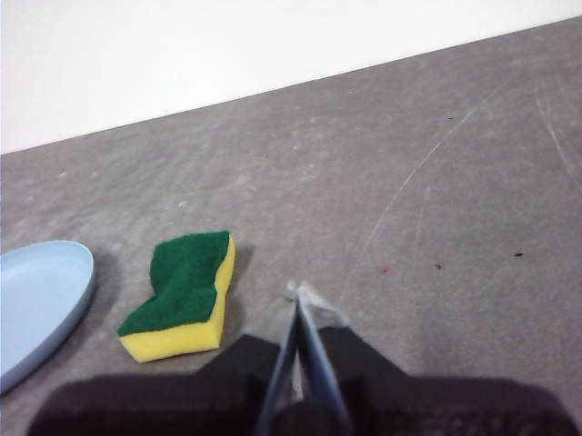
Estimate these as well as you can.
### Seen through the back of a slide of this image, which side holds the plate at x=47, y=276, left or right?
right

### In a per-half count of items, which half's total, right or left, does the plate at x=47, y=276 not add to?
right

